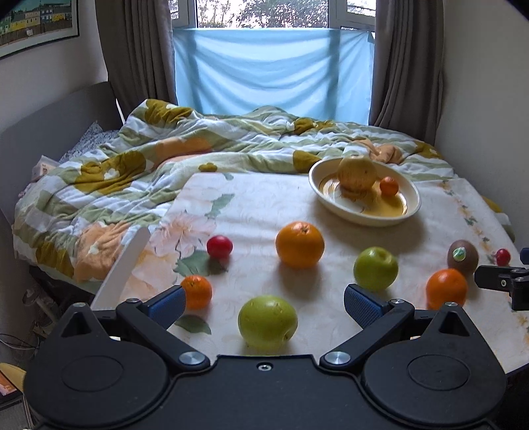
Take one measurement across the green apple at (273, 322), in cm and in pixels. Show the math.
Real size ≈ 5.2 cm
Edge pixels: (237, 322), (298, 322)
Size in the image = 298 − 237 = 61 px
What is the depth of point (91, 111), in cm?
103.3
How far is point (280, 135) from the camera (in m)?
1.070
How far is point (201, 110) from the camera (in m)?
1.469
